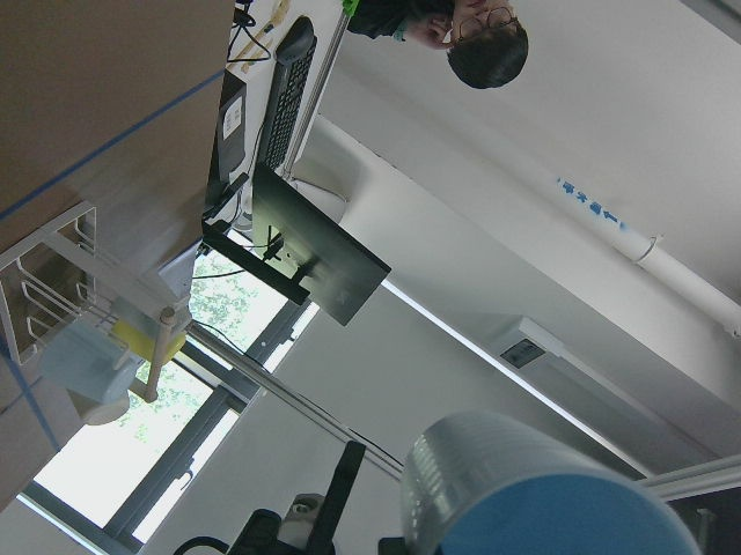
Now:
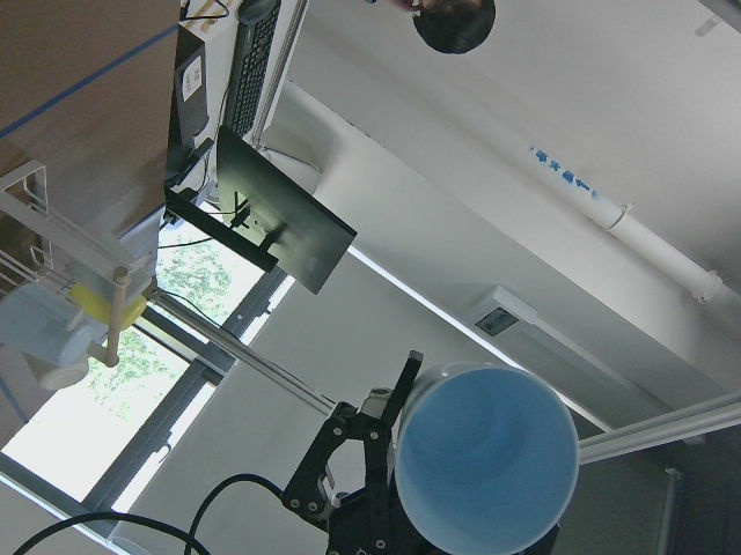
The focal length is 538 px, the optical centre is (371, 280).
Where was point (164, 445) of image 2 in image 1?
[186, 472]
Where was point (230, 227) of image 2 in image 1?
[263, 259]
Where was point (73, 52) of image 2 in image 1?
[128, 99]
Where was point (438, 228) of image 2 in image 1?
[463, 258]
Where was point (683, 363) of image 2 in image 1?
[716, 400]
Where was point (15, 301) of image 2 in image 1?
[63, 338]
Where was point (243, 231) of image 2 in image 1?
[275, 264]
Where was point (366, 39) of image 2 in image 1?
[394, 73]
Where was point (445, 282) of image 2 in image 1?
[469, 312]
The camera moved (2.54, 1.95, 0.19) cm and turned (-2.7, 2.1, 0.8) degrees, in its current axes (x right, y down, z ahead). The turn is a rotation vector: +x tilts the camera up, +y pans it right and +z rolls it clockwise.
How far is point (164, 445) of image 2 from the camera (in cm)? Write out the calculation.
In image 1: (186, 472)
Lens distortion: small
Corrected for the turn = (186, 472) rotated by (2.7, -2.1, -0.8) degrees = (169, 449)
Parallax in x = 169 − 164 = 5 px, too small to triangulate
Depth ≈ 247.2 cm
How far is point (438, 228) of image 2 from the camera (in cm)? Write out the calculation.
In image 1: (463, 258)
Lens distortion: small
Corrected for the turn = (463, 258) rotated by (2.7, -2.1, -0.8) degrees = (443, 232)
Parallax in x = 443 − 438 = 5 px, too small to triangulate
Depth ≈ 254.0 cm
